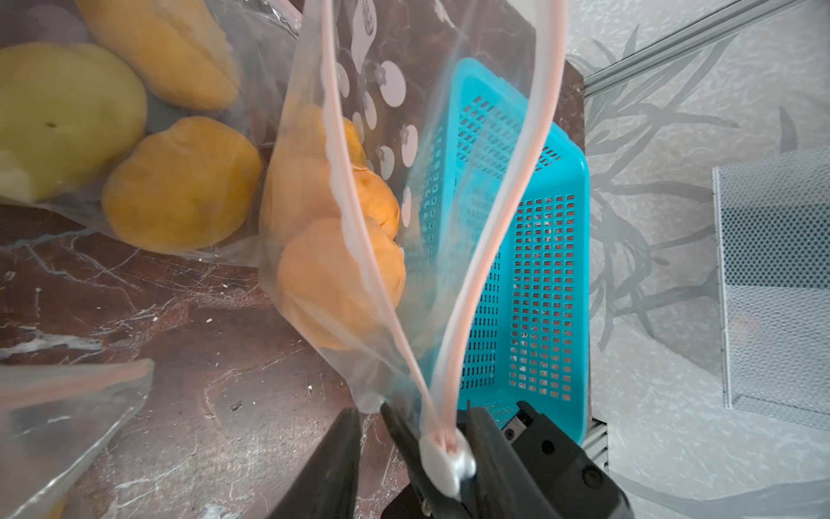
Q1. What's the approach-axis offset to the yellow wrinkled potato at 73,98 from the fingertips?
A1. 9.3 cm

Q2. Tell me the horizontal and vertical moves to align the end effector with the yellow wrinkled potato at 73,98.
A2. 16.1 cm left, then 8.9 cm up

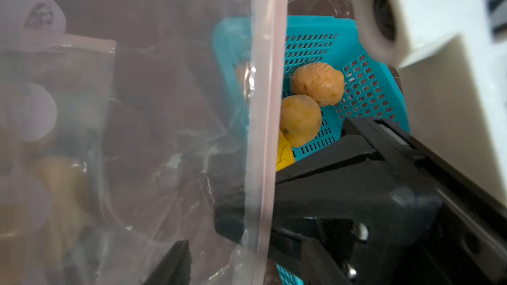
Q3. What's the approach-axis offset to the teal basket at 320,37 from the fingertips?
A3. 28.6 cm

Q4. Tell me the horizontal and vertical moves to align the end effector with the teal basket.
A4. 10.9 cm right, then 4.4 cm up

